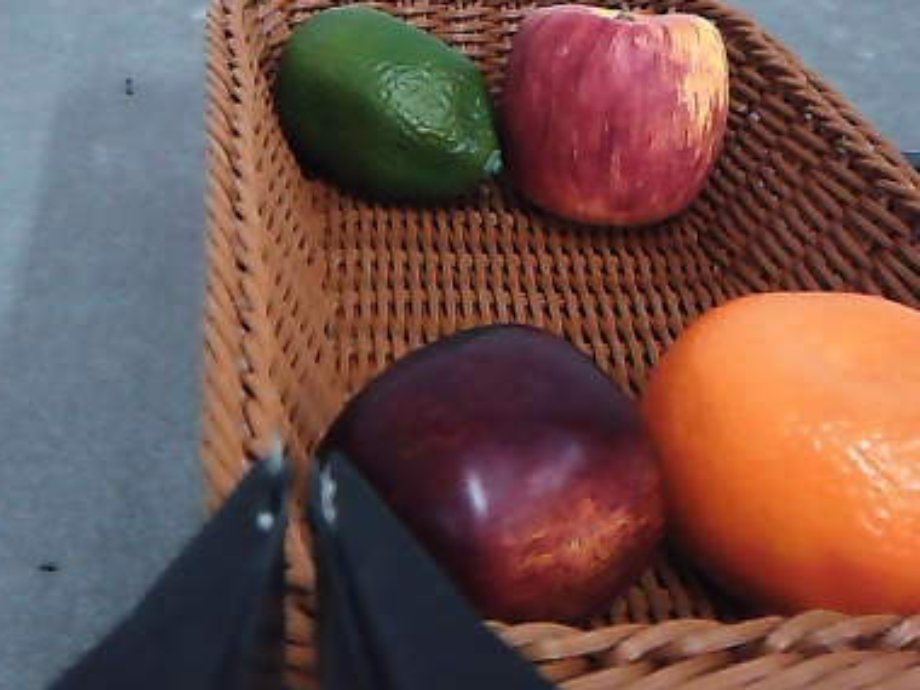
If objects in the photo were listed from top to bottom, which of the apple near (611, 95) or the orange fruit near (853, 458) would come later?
the orange fruit
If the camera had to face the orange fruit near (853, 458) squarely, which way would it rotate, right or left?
right
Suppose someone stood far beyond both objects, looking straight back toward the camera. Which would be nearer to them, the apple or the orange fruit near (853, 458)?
the apple
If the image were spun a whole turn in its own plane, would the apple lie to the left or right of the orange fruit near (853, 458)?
left
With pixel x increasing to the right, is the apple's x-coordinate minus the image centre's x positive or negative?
positive
